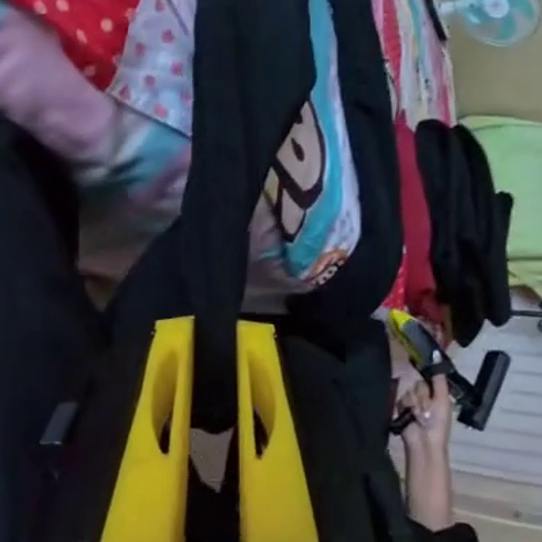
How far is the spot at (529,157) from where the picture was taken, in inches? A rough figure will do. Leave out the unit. 72
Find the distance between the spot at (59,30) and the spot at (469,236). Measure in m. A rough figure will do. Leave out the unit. 0.62
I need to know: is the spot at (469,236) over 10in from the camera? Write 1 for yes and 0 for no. 1
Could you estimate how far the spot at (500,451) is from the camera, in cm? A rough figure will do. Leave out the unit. 194
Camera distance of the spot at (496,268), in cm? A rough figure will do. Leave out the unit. 61
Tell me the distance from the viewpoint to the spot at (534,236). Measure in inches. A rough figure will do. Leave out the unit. 70
